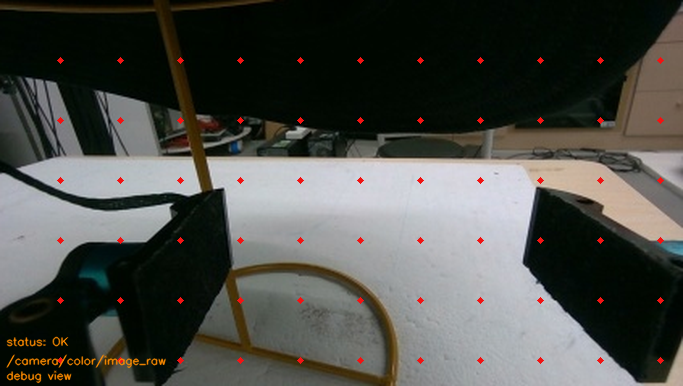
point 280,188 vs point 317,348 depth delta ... 22.5 cm
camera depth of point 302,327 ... 21.1 cm
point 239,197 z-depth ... 40.2 cm
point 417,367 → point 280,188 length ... 28.2 cm
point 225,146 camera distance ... 302.2 cm
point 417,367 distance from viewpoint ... 17.9 cm
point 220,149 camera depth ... 300.6 cm
